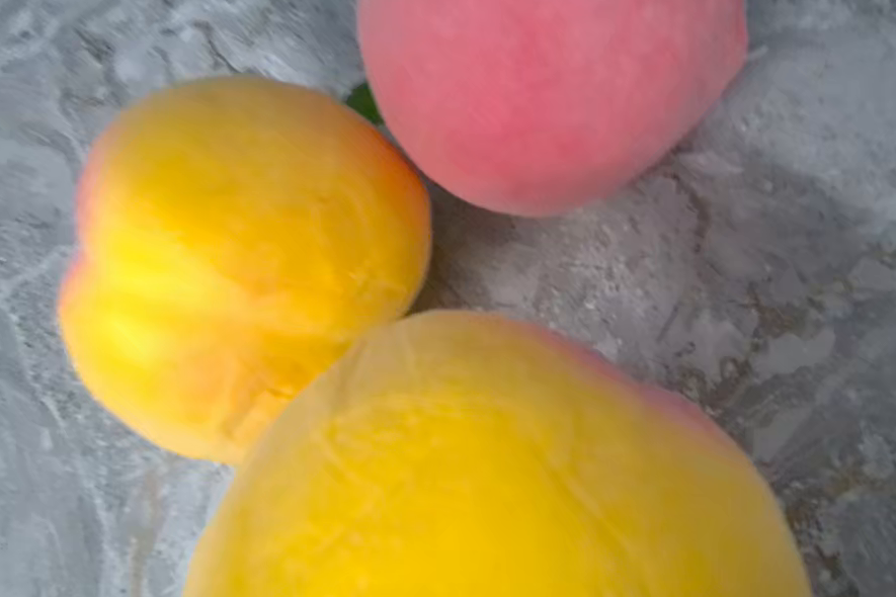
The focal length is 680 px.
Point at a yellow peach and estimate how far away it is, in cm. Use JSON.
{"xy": [253, 214], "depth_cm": 12.6}
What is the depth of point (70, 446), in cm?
22.2
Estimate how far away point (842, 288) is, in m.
0.146
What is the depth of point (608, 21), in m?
0.114
